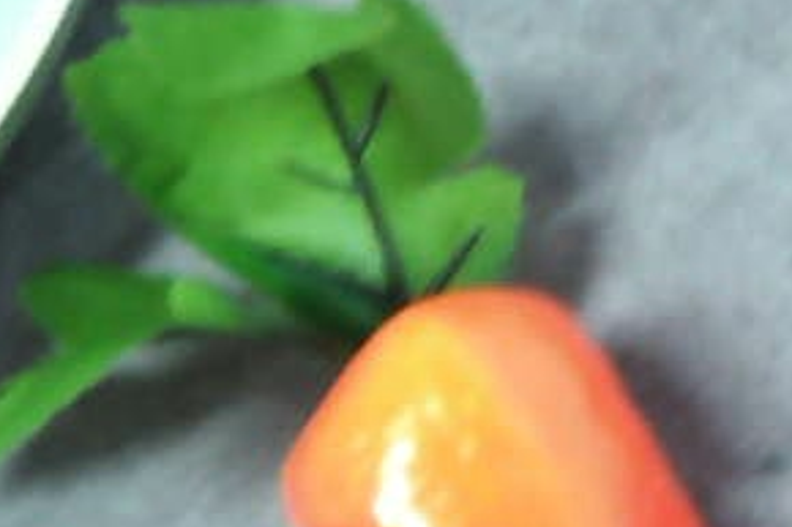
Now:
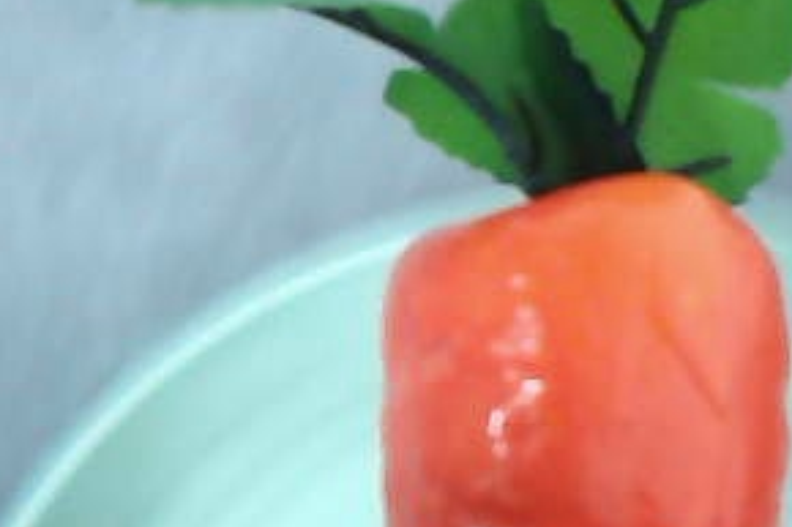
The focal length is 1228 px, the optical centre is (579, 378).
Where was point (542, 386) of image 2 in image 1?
moved
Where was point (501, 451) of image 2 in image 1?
moved
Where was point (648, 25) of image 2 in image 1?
moved
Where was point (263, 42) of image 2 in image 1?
out of view
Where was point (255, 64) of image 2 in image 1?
out of view
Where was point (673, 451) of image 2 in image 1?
moved
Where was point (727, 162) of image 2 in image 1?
moved
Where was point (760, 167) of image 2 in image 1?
moved
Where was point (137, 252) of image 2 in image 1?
out of view
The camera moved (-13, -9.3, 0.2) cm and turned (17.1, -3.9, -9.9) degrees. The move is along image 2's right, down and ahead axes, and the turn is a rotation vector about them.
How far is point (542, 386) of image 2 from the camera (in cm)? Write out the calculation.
In image 1: it moved, so can't triangulate
Depth by eye ≈ 9.6 cm
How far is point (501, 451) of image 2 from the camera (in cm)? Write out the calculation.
In image 1: it moved, so can't triangulate
Depth by eye ≈ 9.7 cm
